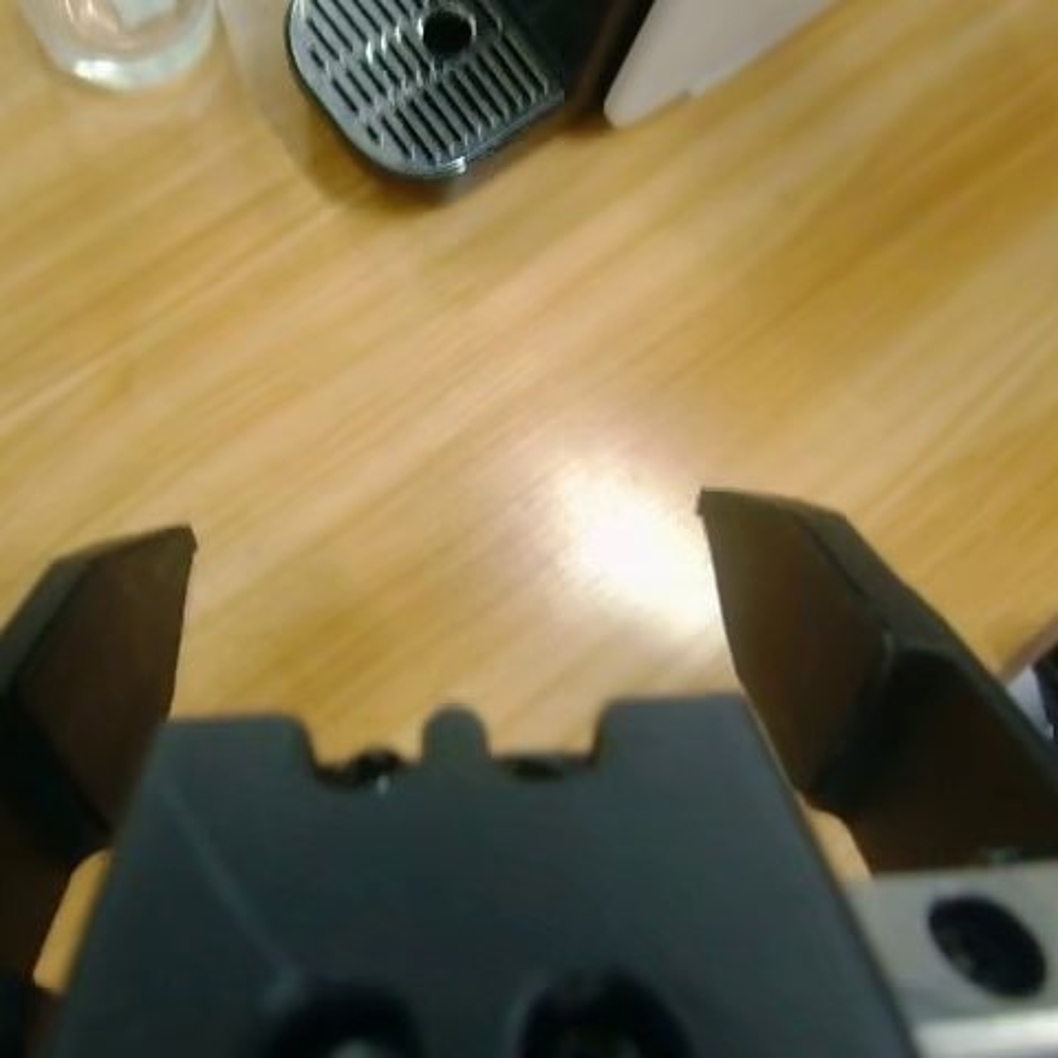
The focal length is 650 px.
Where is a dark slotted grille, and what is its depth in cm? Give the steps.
Position in the image: (426, 111)
Edge pixels: (314, 87), (558, 87)
Apparent size = 558 - 314 = 244 px
Real size ≈ 8.4 cm
Distance from the camera = focal length · real size / apparent size = 650 · 8.4 / 244 = 22.4 cm
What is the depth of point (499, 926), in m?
0.04
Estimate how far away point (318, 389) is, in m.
0.24
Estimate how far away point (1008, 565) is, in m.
0.28
